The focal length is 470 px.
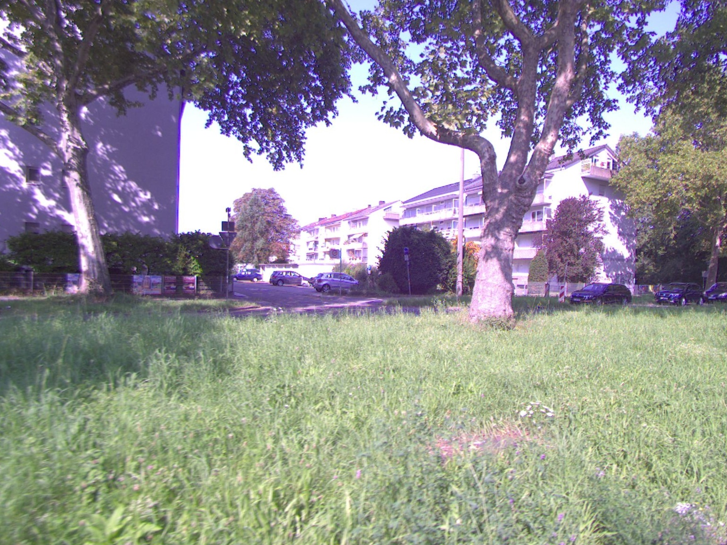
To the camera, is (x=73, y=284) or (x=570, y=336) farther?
(x=73, y=284)

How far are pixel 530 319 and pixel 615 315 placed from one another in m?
2.54

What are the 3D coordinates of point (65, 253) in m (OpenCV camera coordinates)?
(-13.06, -0.80, 21.30)

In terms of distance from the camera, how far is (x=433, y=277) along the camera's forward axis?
31.0 meters

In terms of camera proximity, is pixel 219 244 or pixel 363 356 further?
pixel 219 244

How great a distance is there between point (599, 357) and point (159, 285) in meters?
21.8

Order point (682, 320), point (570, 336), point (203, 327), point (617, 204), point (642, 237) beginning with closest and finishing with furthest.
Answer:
point (203, 327), point (570, 336), point (682, 320), point (617, 204), point (642, 237)

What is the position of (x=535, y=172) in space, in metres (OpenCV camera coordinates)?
(3.36, -1.87, 8.96)

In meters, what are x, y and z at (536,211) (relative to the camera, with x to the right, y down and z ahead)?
(20.36, -6.89, 53.65)

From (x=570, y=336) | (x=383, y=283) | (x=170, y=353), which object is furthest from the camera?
(x=383, y=283)

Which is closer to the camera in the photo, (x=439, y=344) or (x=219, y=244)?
(x=439, y=344)

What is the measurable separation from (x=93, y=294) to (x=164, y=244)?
251 inches

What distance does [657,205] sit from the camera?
128 feet

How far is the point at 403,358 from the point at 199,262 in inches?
839

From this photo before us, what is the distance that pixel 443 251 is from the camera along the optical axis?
3150 cm

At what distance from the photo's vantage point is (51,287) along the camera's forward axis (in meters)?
21.3

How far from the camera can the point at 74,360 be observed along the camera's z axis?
447cm

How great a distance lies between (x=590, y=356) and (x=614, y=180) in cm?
4175

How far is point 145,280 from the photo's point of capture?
22.8m

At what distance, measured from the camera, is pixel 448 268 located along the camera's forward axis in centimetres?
3159

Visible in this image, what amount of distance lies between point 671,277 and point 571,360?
6980cm

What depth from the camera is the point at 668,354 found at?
19.7 feet

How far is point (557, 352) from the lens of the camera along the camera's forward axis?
5.44 m
